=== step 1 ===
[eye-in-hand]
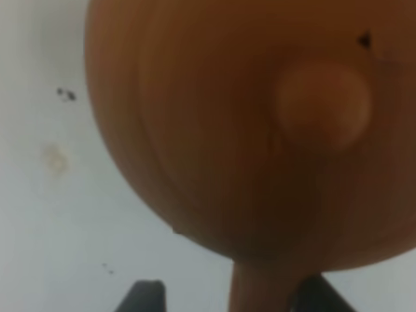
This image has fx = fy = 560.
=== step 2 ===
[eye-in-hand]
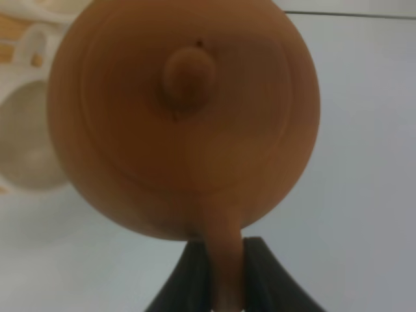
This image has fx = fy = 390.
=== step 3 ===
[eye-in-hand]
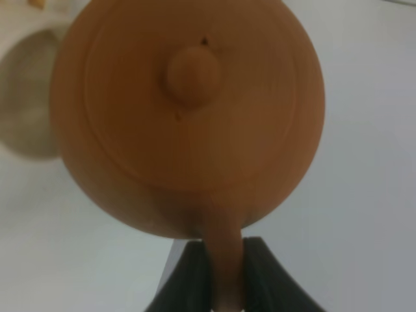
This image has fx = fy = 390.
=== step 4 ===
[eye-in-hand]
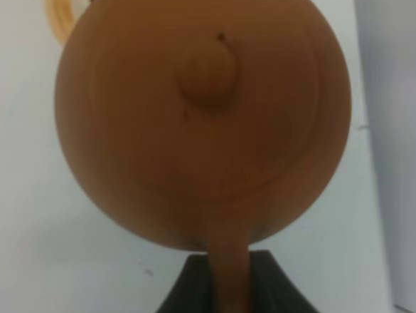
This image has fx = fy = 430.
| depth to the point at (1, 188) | 23.0 cm |
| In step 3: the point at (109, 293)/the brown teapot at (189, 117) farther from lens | the point at (109, 293) |
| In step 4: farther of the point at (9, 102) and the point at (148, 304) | the point at (148, 304) |
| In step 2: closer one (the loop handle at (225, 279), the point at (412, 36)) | the loop handle at (225, 279) |
